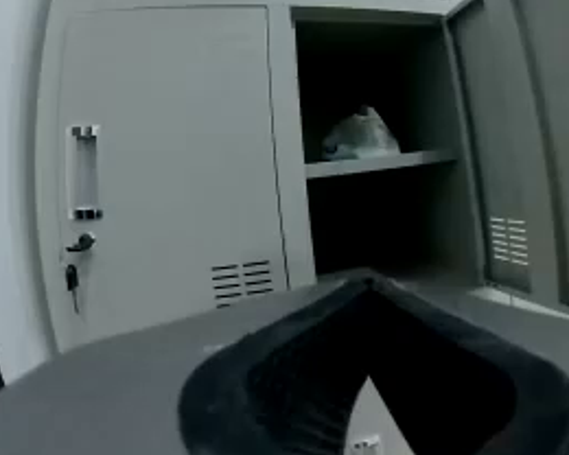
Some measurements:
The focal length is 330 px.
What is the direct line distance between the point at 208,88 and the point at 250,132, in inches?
approx. 2.8 in
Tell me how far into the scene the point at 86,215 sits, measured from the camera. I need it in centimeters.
approx. 37.3 cm
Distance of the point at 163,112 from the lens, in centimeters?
approx. 36.7 cm
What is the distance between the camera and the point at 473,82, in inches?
approx. 14.5 in
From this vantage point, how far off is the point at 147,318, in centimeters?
approx. 39.3 cm
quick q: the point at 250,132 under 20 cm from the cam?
no
